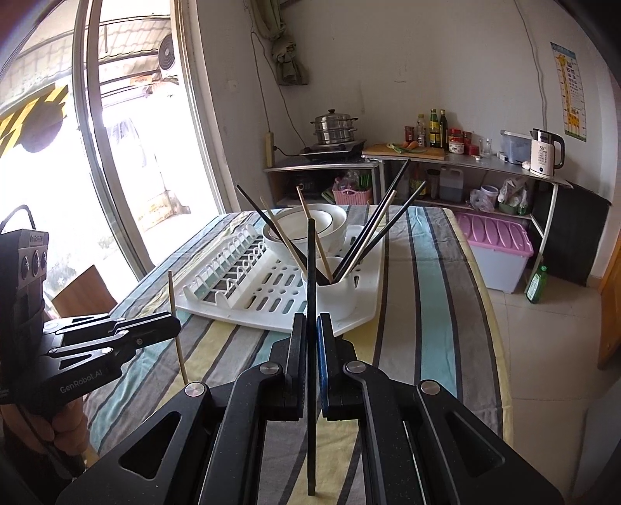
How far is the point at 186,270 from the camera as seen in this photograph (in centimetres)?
51.5

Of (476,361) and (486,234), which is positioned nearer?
(476,361)

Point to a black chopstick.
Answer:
(311, 350)

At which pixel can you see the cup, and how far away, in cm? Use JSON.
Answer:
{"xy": [336, 293], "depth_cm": 28.6}

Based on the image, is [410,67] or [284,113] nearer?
[410,67]

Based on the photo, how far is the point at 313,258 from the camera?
14.8 centimetres

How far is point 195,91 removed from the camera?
97.4cm

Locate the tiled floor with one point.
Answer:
(543, 350)

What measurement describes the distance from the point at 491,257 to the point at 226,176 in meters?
1.56

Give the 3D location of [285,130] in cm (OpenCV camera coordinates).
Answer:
(-16.9, -92.6, 151.8)

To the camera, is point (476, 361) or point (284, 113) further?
point (284, 113)

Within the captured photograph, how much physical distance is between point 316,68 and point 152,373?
1.89m

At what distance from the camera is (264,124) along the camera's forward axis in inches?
53.18

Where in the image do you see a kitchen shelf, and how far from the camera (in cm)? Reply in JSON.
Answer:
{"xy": [466, 162], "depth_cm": 90.6}

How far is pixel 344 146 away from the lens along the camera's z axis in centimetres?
118.6

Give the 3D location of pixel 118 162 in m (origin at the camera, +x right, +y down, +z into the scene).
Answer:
(-2.056, -1.058, 1.813)

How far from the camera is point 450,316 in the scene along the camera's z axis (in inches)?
11.23

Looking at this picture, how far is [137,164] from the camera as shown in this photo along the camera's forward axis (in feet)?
6.68

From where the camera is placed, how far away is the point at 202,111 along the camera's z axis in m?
1.05

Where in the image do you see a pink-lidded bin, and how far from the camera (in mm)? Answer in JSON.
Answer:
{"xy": [497, 253], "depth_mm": 971}

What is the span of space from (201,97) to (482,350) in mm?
1533

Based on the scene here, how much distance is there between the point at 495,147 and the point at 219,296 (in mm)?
1663
